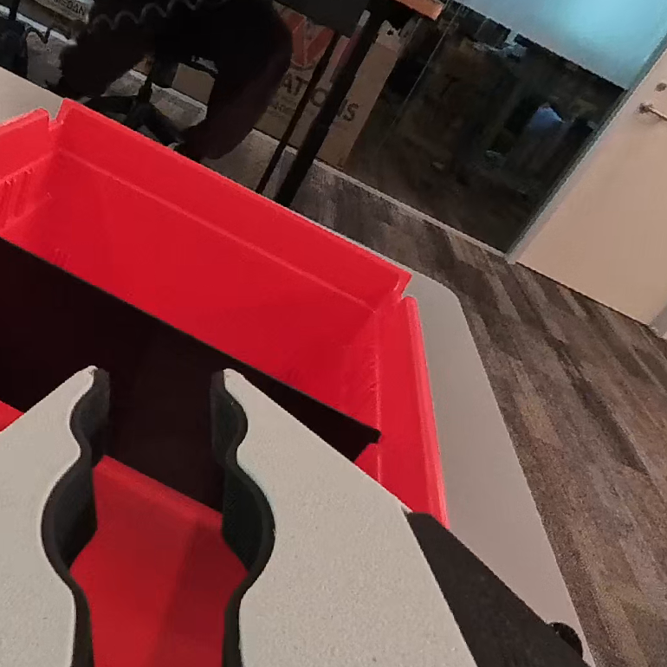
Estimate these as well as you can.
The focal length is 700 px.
The surface at x=610, y=383 and the surface at x=502, y=87 sit about 1.664 meters from each other.
Between the surface at x=502, y=87 and the surface at x=210, y=19, the one closer to the camera is the surface at x=210, y=19.
Comparing how far the surface at x=610, y=383 and the surface at x=417, y=616 are from the camera, the nearer is the surface at x=417, y=616.
The estimated depth of the surface at x=227, y=480 from the camera is 0.103 meters.
The z-distance from the camera to the surface at x=493, y=585 is 0.087 meters.
